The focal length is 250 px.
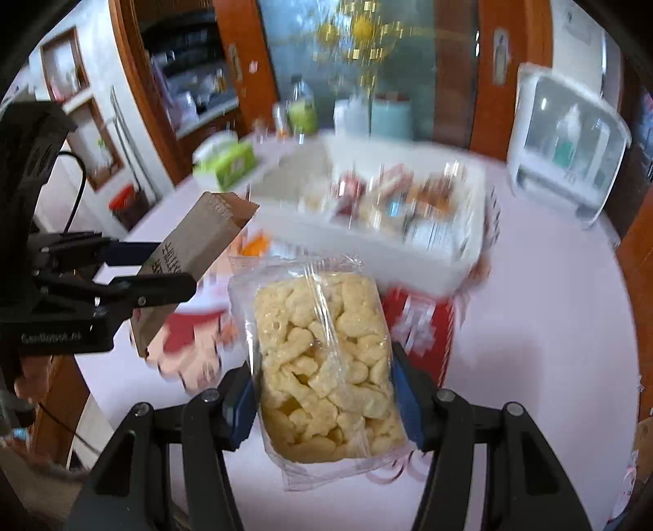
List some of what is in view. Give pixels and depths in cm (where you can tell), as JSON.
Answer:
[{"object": "clear door", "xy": [567, 151]}, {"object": "green-labelled bottle", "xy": [303, 108], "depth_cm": 55.9}, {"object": "red packet", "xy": [420, 327], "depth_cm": 27.2}, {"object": "white storage bin", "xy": [367, 245], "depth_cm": 27.2}]

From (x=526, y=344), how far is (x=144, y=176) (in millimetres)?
1877

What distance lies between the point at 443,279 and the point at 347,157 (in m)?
0.326

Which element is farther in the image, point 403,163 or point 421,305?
point 403,163

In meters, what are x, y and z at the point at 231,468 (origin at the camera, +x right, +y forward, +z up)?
(-0.102, 0.194, -0.197)

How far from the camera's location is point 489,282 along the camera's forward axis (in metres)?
0.295

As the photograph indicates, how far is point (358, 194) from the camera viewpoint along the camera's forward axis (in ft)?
1.182

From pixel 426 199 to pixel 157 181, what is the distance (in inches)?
64.10

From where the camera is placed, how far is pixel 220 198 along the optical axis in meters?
0.132

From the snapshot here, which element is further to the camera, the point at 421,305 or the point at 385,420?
the point at 421,305

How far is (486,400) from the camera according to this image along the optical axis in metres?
0.207

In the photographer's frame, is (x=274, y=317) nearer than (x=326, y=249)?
Yes

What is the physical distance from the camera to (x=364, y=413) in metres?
0.086

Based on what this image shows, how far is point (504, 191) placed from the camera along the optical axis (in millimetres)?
419

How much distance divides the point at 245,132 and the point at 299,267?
189.0 centimetres

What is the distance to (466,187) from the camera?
36.5cm

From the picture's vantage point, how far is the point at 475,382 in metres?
0.222

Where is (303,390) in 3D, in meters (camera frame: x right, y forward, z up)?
(-0.009, 0.089, -0.042)
